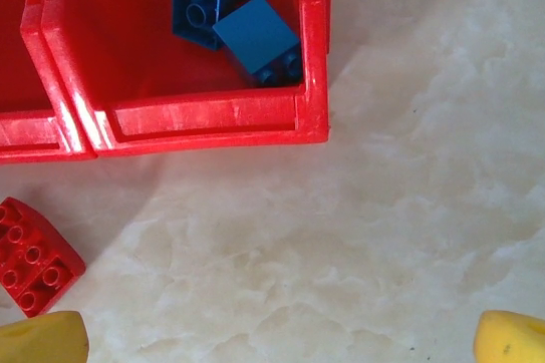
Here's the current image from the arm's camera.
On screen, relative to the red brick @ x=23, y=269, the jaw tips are lower.
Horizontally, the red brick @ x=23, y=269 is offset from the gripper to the left.
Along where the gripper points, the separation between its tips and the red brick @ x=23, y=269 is 94 mm.
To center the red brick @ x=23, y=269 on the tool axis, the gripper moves 132 mm to the left and 56 mm down.
